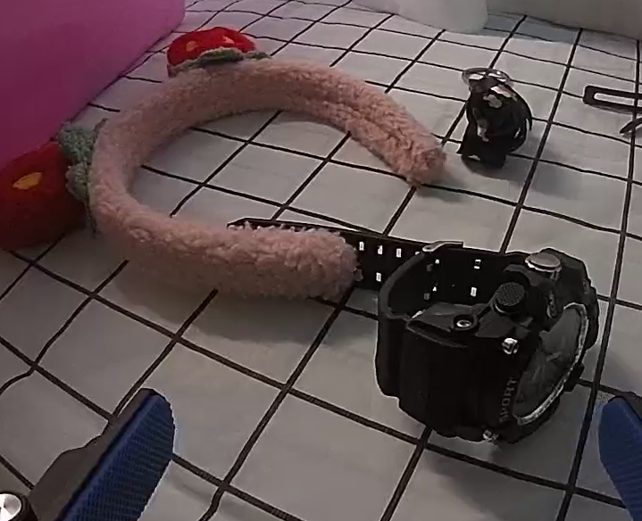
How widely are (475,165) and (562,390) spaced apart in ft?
0.418

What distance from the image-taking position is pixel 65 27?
0.283 meters

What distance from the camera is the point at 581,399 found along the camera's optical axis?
16.0 cm

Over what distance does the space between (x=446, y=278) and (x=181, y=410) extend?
0.102 metres

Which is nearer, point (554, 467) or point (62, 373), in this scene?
point (554, 467)

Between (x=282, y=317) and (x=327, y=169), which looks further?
(x=327, y=169)

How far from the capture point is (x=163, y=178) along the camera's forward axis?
267 millimetres

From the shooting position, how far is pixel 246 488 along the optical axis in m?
0.153

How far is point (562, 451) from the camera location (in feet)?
0.487

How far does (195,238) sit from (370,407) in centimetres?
8.3

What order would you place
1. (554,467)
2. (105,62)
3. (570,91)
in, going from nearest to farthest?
(554,467), (570,91), (105,62)

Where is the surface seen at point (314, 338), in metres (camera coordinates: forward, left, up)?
(0.190, 0.002, -0.027)

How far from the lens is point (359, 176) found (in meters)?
0.251

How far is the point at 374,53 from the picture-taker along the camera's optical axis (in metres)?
0.342

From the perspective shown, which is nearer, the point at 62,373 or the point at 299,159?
the point at 62,373

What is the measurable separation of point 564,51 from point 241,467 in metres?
0.332

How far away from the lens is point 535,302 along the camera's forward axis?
126 mm

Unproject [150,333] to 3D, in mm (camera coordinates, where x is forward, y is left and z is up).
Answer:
(198, 64, -27)

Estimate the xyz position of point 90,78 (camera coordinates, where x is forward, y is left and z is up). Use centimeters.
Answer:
(32.3, 15.3, 11.6)

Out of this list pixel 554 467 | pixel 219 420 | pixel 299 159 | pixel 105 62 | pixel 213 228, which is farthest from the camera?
pixel 105 62

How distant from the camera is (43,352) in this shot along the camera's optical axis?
7.68 inches

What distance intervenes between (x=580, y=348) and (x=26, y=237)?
230mm

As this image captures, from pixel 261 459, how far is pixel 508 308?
0.087m
